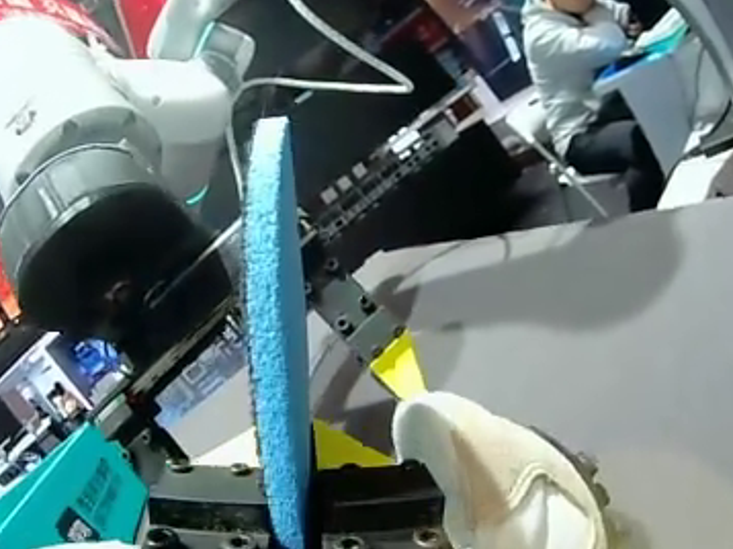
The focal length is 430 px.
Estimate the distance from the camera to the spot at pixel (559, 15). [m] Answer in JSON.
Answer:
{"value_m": 1.097}
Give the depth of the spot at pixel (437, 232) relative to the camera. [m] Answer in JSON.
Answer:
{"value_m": 2.537}
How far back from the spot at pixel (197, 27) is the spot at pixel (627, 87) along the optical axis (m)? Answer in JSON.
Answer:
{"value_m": 0.416}
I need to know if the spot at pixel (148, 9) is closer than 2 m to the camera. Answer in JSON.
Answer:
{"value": false}
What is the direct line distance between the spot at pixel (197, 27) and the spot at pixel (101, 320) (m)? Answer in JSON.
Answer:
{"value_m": 0.475}
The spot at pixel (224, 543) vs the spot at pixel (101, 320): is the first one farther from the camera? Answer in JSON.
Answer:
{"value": false}
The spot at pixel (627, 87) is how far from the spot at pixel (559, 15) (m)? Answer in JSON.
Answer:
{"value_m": 0.411}
